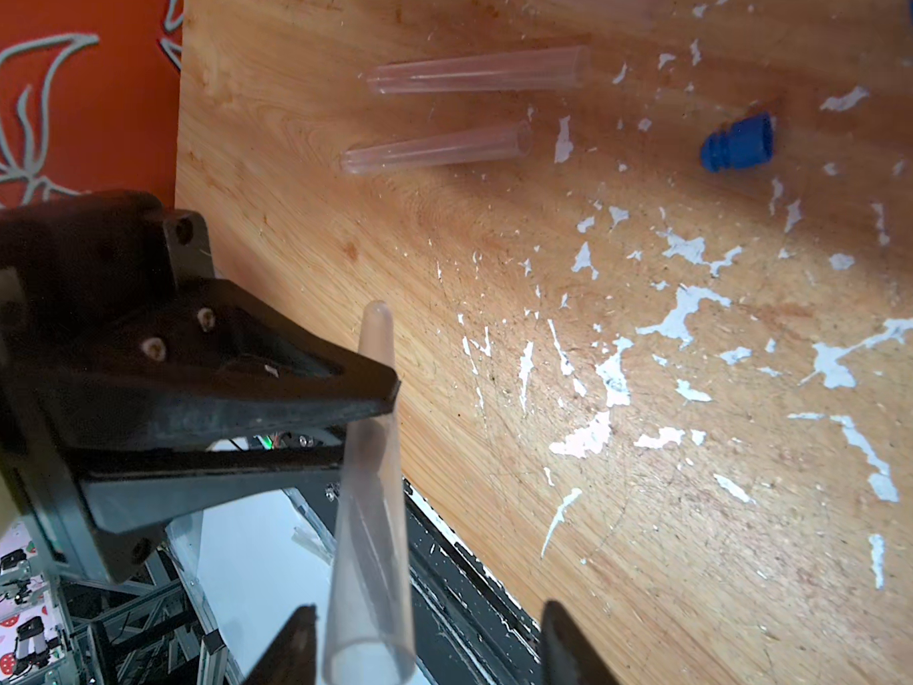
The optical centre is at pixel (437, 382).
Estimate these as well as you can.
State the position of the blue stopper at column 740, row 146 relative to the fingertips of the gripper as x, y, z values in millimetres, with the camera axes being x right, y up, z forward. [111, 126, 66]
Position of the test tube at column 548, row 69 w.r.t. the fingertips, camera axes x right, y up, z forward, in millimetres. [57, 188, 123]
